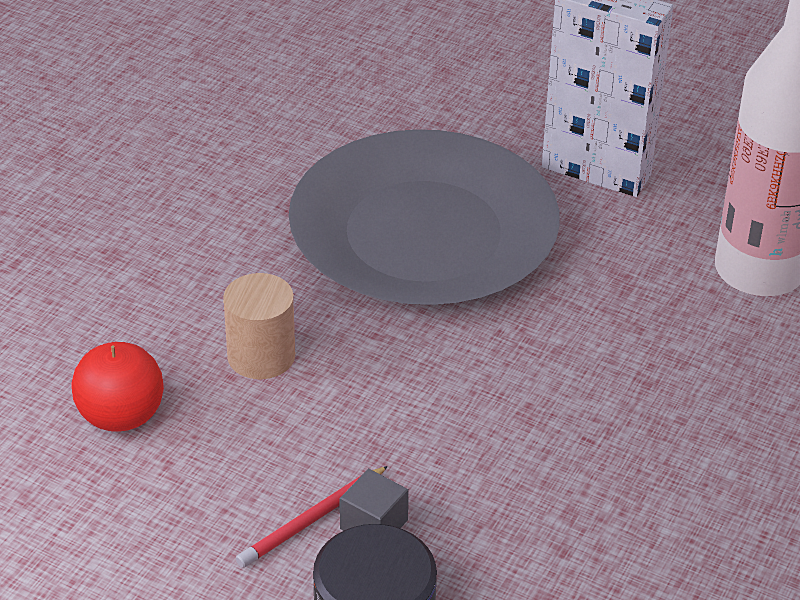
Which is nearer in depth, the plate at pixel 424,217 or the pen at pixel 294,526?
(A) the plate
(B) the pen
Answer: B
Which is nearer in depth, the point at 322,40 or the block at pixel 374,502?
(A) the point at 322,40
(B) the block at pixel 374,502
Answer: B
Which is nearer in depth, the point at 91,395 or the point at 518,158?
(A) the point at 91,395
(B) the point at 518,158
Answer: A
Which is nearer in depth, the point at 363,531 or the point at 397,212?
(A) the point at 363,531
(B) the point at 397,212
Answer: A
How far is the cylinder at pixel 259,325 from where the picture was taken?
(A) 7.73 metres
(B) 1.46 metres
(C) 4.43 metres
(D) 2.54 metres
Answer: B
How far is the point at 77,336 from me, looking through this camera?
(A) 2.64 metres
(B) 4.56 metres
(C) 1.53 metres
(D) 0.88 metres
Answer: C
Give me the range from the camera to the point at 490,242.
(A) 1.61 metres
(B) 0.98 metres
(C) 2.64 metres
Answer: A
